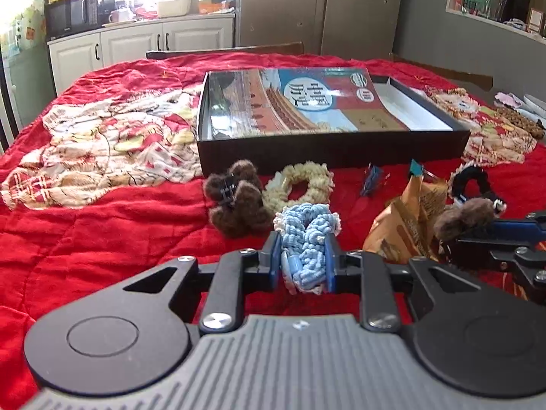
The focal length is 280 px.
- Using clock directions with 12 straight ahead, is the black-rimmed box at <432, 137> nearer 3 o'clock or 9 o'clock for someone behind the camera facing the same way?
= 3 o'clock
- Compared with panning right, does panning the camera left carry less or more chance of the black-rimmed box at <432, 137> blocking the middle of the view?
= less
